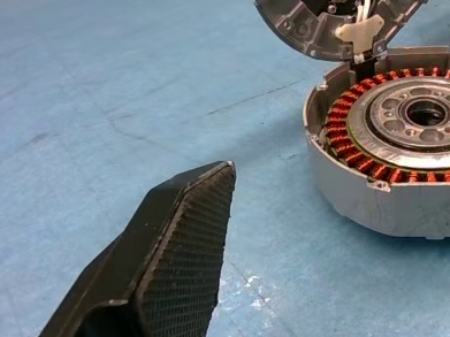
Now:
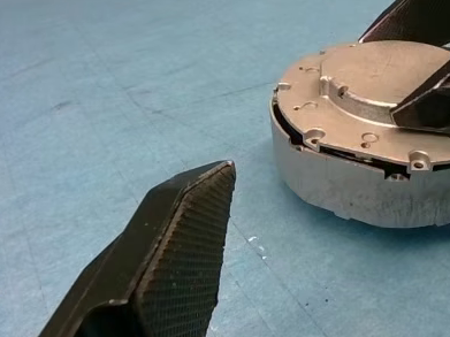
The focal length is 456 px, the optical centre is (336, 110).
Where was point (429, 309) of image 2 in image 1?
out of view
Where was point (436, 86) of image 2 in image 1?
moved
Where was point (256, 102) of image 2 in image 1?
[244, 119]
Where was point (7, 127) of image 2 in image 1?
out of view
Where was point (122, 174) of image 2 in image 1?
[108, 213]
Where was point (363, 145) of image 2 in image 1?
moved
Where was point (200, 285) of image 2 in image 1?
on the gripper
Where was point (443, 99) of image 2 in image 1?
moved
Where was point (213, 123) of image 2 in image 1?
[201, 147]
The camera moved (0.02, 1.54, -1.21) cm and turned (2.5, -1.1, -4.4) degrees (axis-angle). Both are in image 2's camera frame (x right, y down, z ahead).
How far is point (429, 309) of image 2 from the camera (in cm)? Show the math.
Same point in image 1: out of view, so can't triangulate
Estimated depth ≈ 14.0 cm
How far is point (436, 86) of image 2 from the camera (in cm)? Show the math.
Same point in image 1: it moved, so can't triangulate
Estimated depth ≈ 14.0 cm
